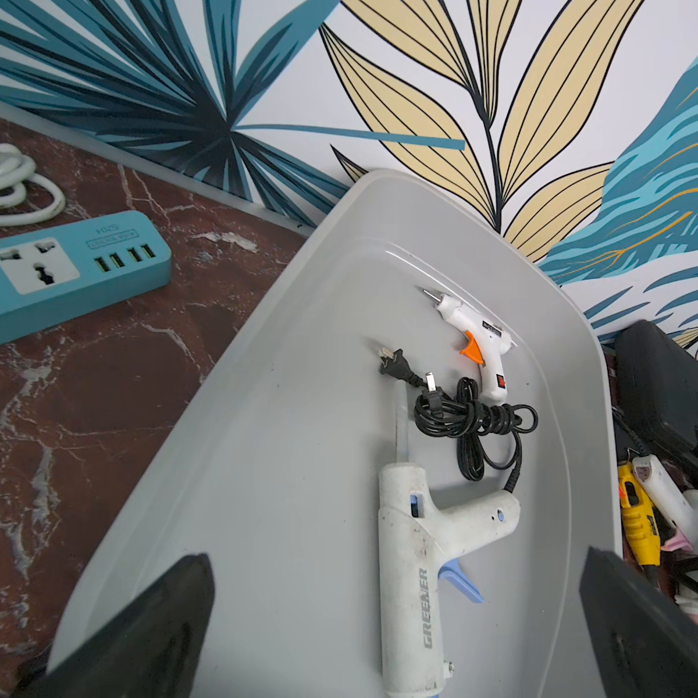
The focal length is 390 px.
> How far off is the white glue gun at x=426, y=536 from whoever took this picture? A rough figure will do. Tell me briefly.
Depth: 11 in.
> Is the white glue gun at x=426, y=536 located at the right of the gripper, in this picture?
Yes
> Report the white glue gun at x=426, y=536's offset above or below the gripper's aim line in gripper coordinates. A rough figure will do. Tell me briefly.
It's 6 in down.
